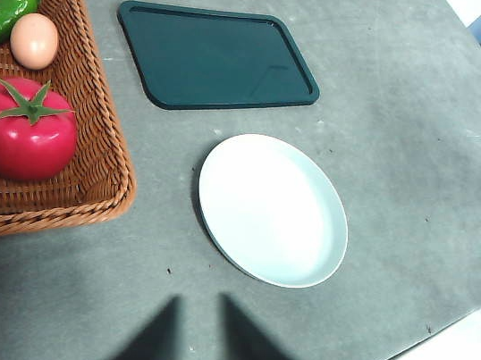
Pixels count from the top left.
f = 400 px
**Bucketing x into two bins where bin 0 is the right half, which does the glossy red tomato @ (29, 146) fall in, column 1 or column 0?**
column 1

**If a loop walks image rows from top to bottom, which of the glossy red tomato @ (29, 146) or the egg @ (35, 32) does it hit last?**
the glossy red tomato

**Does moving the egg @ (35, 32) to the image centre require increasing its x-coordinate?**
yes

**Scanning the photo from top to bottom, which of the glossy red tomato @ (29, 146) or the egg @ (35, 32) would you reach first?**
the egg

